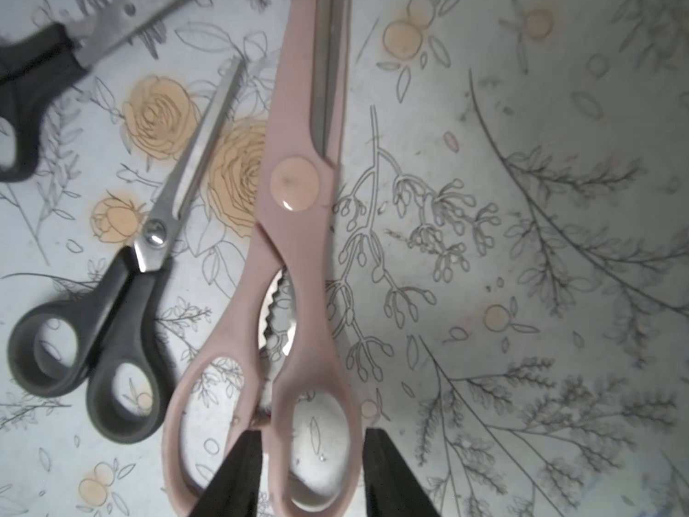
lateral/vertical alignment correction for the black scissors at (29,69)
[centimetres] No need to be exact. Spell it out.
Ten centimetres to the left / ten centimetres up
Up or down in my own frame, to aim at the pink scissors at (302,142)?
Up
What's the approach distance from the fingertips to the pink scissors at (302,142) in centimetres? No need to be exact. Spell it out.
Five centimetres
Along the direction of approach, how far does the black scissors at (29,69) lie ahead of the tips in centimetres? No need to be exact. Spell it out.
Six centimetres
